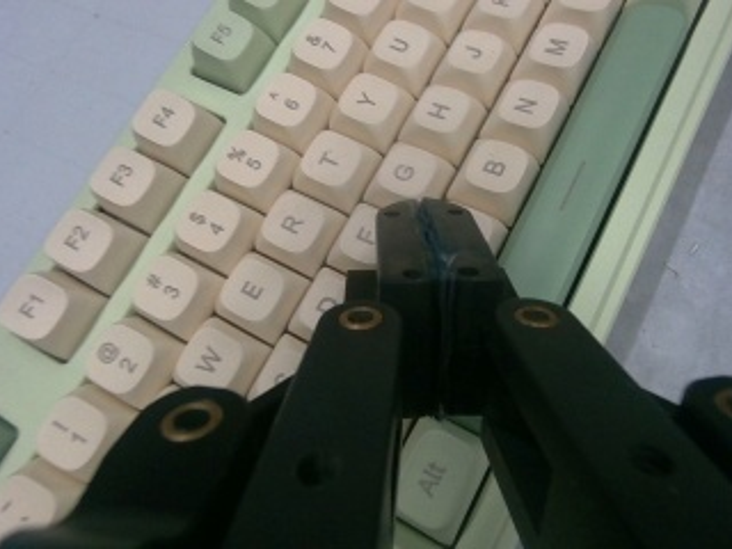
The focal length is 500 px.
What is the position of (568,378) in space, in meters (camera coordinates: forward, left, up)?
(0.063, -0.026, -0.013)

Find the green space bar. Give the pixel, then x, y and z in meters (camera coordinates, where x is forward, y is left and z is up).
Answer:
[584, 172], at (0.112, -0.051, 0.024)

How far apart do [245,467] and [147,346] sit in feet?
0.219

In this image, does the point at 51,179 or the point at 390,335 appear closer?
the point at 390,335

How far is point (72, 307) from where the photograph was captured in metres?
0.125

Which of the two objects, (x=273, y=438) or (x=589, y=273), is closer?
(x=273, y=438)

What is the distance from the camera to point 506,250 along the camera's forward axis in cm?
11.5

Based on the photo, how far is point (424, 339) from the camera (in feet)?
0.277

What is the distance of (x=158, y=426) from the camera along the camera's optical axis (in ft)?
0.203

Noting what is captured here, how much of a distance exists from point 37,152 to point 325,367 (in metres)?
0.184

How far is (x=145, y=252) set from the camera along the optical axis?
0.436 feet

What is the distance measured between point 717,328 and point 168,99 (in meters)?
0.154

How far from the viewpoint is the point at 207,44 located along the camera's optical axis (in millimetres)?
138

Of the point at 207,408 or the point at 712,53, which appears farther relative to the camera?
the point at 712,53

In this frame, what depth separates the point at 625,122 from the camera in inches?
4.50

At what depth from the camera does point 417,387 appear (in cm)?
8.7

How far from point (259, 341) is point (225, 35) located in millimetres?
85

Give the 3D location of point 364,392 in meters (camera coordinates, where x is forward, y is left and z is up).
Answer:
(0.062, 0.000, -0.015)
